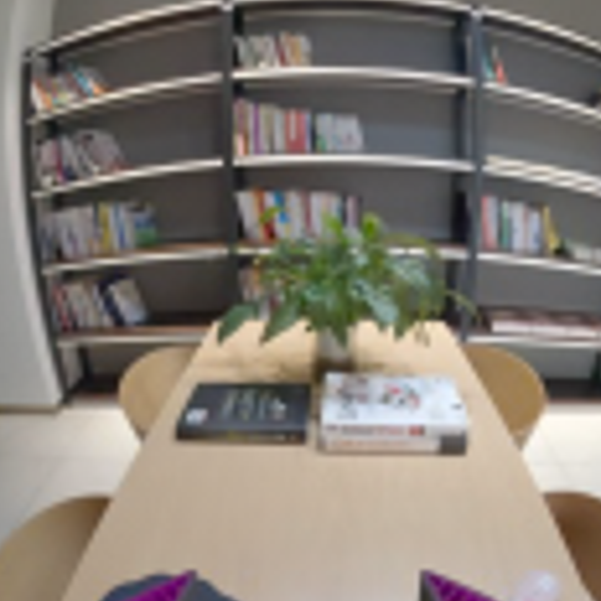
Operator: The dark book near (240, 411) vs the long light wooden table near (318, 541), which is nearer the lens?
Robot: the long light wooden table
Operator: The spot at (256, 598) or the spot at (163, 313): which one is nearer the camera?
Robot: the spot at (256, 598)
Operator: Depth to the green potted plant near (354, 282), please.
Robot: approx. 2.7 feet
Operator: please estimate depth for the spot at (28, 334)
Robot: approx. 7.2 feet
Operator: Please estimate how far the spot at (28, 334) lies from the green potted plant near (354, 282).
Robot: approx. 6.9 feet
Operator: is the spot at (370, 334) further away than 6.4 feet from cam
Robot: no
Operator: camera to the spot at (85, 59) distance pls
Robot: approx. 6.8 feet
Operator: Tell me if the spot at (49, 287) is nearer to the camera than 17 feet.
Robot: yes
